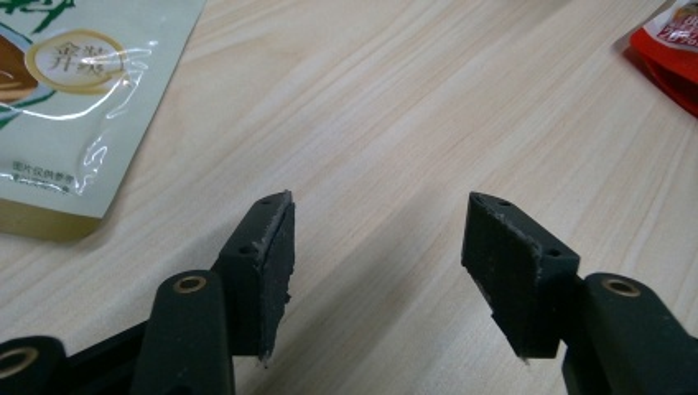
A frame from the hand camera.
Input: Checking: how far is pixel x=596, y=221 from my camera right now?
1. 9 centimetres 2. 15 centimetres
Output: 2
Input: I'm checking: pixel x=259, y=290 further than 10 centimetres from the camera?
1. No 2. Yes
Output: 1
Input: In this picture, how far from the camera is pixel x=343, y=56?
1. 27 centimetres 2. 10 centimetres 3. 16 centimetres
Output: 3
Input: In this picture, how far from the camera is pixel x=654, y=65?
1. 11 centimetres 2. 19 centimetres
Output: 2
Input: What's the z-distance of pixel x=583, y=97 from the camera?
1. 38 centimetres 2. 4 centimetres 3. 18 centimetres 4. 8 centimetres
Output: 3
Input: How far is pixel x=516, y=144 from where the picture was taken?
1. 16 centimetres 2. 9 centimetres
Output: 1
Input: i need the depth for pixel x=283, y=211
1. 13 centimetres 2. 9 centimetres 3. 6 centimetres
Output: 2
